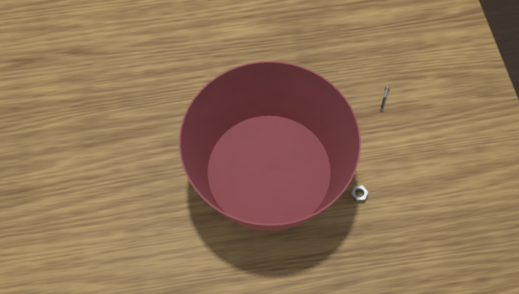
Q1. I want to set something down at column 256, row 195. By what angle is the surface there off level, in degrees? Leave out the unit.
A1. 0

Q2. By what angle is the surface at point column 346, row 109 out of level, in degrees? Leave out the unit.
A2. 81

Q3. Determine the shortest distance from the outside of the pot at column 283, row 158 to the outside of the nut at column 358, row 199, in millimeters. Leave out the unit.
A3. 19

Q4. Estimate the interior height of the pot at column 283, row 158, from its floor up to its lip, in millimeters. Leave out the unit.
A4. 67

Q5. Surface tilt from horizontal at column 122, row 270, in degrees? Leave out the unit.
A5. 0

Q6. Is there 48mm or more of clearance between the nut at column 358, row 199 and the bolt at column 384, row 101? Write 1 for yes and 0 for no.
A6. 1

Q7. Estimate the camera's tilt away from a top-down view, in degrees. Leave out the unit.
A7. 25

